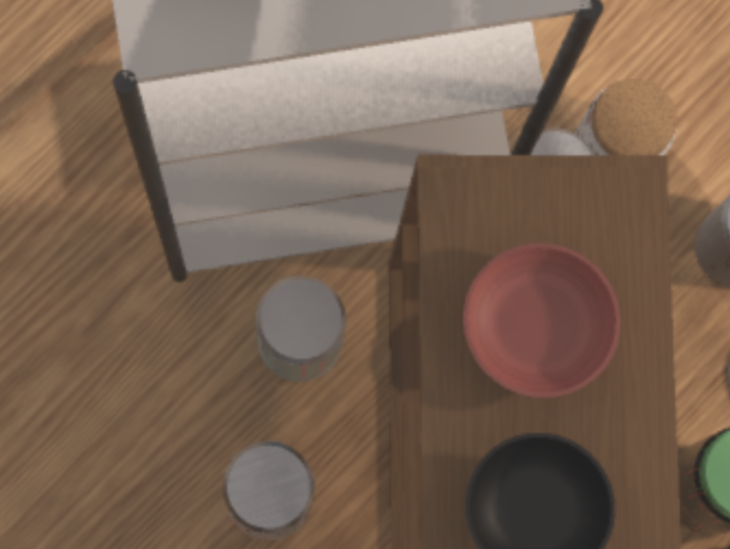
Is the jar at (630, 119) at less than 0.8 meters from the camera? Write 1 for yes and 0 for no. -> 0
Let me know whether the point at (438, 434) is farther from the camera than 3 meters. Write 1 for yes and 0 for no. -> 0
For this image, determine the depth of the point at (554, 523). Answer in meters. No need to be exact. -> 1.2
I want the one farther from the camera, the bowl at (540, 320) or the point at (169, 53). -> bowl at (540, 320)
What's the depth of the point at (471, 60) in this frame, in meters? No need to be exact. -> 1.3
